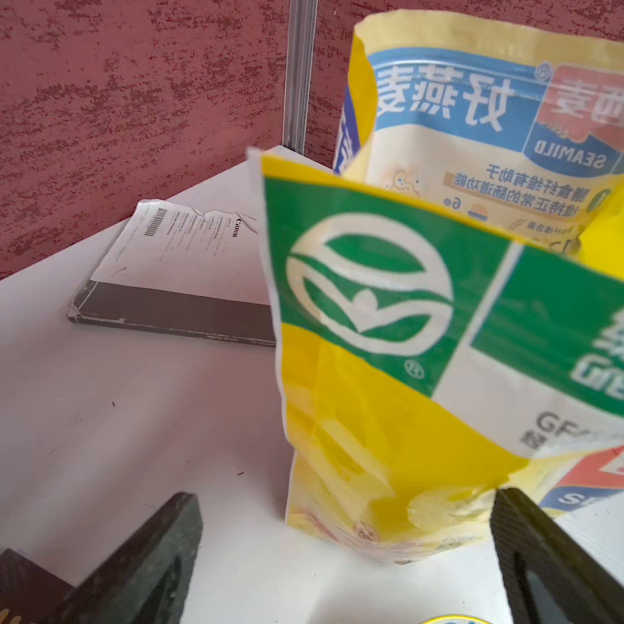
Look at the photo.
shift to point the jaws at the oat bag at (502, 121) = Right 7.0 cm, up 8.5 cm
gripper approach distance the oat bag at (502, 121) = 11.5 cm
